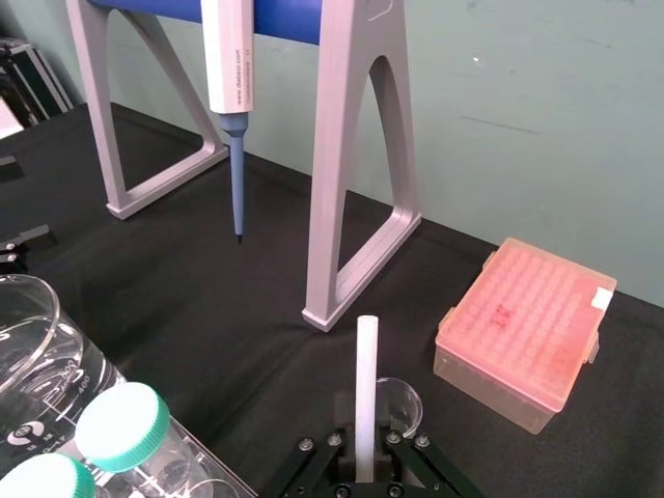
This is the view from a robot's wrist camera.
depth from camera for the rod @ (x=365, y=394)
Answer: Approximately 146 mm.
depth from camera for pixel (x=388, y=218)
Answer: Approximately 409 mm.
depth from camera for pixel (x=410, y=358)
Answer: Approximately 316 mm.
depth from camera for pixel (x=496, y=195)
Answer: Approximately 679 mm.
